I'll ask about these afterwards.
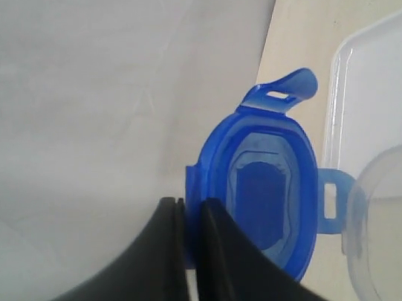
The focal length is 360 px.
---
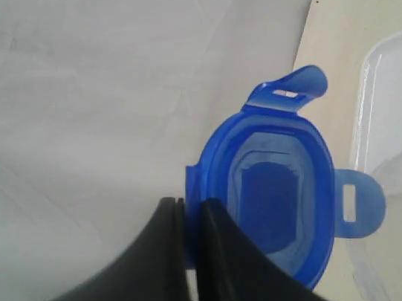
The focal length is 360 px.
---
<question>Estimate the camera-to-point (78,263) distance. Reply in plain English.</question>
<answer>Approximately 21 inches.</answer>
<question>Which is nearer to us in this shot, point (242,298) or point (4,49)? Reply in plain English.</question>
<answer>Should be point (242,298).</answer>
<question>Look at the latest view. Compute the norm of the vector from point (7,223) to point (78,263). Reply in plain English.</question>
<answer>About 5 inches, straight-line.</answer>
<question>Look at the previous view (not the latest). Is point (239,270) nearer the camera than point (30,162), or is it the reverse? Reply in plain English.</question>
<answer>That would be point (239,270).</answer>
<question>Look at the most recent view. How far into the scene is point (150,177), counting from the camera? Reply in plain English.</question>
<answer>Looks like 23 inches.</answer>
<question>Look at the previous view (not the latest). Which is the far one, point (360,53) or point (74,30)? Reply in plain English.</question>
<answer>I think point (74,30).</answer>
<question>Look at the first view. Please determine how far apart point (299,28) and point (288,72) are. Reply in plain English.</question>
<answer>Looks like 3 inches.</answer>
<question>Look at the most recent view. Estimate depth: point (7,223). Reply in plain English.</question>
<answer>I'd estimate 20 inches.</answer>
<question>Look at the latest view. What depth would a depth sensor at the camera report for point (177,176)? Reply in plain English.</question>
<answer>Depth: 23 inches.</answer>
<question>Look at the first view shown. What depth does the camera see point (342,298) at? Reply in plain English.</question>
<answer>That's 14 inches.</answer>
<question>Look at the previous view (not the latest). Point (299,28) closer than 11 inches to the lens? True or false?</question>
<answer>false</answer>
